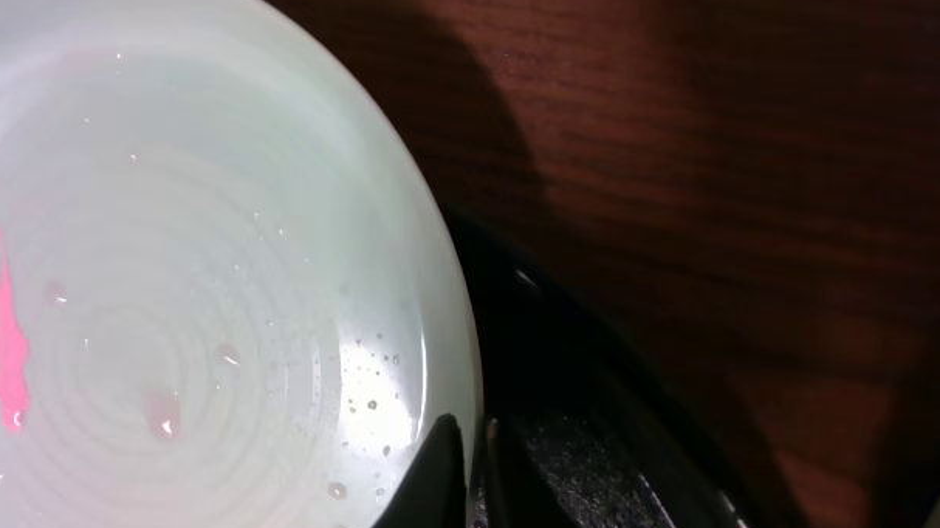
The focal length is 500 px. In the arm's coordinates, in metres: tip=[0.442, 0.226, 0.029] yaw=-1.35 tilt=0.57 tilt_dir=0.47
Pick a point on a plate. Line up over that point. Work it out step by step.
Plate: pixel (171, 287)
Going straight down, the gripper lands at: (479, 420)
Error right in the picture ≈ -0.080 m
Error up in the picture ≈ 0.033 m
Picture right, in the arm's axes = (cos(yaw), sin(yaw)) = (cos(-1.35), sin(-1.35)) = (0.219, -0.976)
Picture up, in the arm's axes = (-sin(yaw), cos(yaw)) = (0.976, 0.219)
Move = error right × picture right + error up × picture up = -0.080 × (0.219, -0.976) + 0.033 × (0.976, 0.219) = (0.015, 0.085) m
Target = tip + move = (0.442, 0.226) + (0.015, 0.085) = (0.457, 0.311) m
Length of the move = √(0.015² + 0.085²) = 0.086 m
Lined up before the move (within 0.02 m)? 0.086 ≥ 0.02, so no
